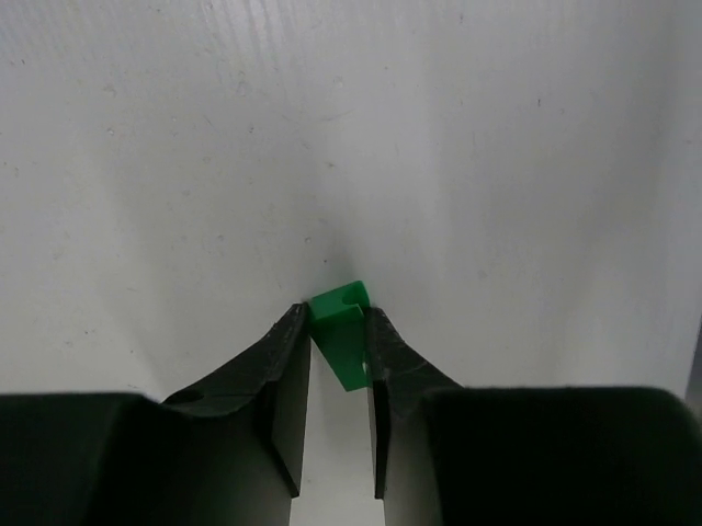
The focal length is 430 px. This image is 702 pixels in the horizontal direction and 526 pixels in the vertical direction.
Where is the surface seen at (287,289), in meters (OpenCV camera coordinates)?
(-0.023, 0.007, 0.146)

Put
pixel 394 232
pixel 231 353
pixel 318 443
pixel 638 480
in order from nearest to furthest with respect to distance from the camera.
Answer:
pixel 638 480 < pixel 394 232 < pixel 231 353 < pixel 318 443

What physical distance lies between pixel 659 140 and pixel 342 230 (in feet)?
0.301

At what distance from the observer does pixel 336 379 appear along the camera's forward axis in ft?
0.540

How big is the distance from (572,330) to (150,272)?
5.76 inches

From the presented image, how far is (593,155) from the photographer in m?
0.119

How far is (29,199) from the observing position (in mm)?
136

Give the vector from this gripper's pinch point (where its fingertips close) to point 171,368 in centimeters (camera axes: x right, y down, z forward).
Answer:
(-6.6, 2.3, 1.8)

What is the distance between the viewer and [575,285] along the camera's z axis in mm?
139

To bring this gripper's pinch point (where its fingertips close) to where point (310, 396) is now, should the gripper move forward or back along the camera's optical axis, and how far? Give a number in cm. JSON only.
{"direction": "forward", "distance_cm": 2.0}

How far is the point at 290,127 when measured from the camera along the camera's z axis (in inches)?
4.72

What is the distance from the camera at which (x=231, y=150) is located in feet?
0.407

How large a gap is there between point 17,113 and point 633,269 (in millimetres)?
192

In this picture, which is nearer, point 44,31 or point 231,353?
point 44,31

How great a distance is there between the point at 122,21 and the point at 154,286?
0.081m

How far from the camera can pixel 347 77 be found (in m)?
0.113

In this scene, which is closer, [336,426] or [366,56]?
[366,56]

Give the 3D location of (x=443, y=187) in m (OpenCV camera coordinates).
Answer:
(0.026, -0.024, 0.126)

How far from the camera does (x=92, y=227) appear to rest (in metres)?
0.139

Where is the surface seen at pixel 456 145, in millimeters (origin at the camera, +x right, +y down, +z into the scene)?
(29, -35, 120)

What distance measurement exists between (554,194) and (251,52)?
9.3 cm

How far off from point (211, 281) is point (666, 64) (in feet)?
0.474

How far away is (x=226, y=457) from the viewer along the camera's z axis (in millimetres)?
56

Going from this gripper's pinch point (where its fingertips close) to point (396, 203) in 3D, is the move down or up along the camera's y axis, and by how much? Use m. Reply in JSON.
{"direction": "up", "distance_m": 0.036}

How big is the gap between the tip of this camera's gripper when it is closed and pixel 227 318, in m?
0.040

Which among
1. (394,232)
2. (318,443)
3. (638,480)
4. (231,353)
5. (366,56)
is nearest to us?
(638,480)
